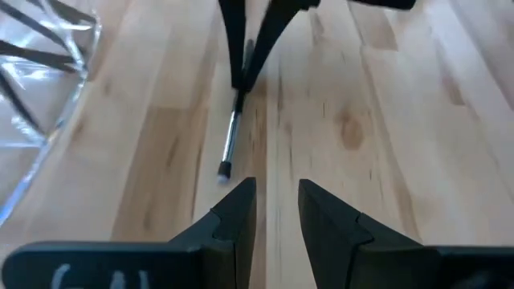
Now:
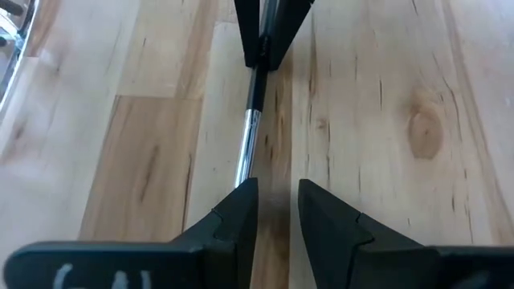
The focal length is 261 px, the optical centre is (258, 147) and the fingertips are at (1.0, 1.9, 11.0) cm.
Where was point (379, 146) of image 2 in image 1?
[323, 141]
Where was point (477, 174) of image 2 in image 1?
[384, 157]
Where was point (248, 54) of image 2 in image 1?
[234, 80]
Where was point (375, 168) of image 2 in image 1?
[321, 155]
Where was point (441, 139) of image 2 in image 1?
[362, 137]
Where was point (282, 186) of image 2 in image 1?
[260, 166]
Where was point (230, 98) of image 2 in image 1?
[225, 110]
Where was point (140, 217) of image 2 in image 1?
[164, 187]
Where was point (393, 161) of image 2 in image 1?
[332, 151]
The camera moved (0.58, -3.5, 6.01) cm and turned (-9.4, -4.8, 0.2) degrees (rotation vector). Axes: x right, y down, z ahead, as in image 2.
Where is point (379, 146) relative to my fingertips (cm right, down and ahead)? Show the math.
Same point in image 1: (323, 141)
Lens distortion: small
Corrected for the turn = (323, 141) rotated by (9.4, 4.8, -0.2) degrees = (348, 97)
Shift in y = 97 − 146 = -49 px
Pixels from centre = 97 − 147 = -50 px
Depth = (focal length × move down − pixels from centre × move ahead) ÷ shift = (261 × (-3.5) − (-50) × 6.01) ÷ (-49) = (-913.5 − (-300.5)) ÷ (-49) = -613 ÷ (-49) = 12.5 cm
Right of the camera = (x − centre x) × depth ÷ focal length = (379 − 258) × 12.5 ÷ 261 = 5.8 cm
Down from the camera = (y − centre y) × depth ÷ focal length = (146 − 147) × 12.5 ÷ 261 = 0.0 cm
Offset = (right, down, depth) − fingertips = (5.8, 0.0, 12.5) − (1.0, 1.9, 11.0) = (4.8, -1.9, 1.5) cm
Is that point where the fingertips would close? no
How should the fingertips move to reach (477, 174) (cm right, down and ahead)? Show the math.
Same point in image 1: (384, 157)
Lens distortion: small
Corrected for the turn = (384, 157) rotated by (9.4, 4.8, -0.2) degrees = (413, 113)
Shift in x = 413 − 477 = -64 px
Pixels from centre = 413 − 258 = 155 px
Depth = (focal length × move right − pixels from centre × move ahead) ÷ shift = (261 × 0.58 − 155 × 6.01) ÷ (-64) = (151.38 − 931.55) ÷ (-64) = -780.17 ÷ (-64) = 12.2 cm
Right of the camera ≈ 10.4 cm
Down from the camera ≈ 1.3 cm
Offset = (right, down, depth) − fingertips = (10.4, 1.3, 12.2) − (1.0, 1.9, 11.0) = (9.4, -0.6, 1.2) cm
Is that point where the fingertips would close? no
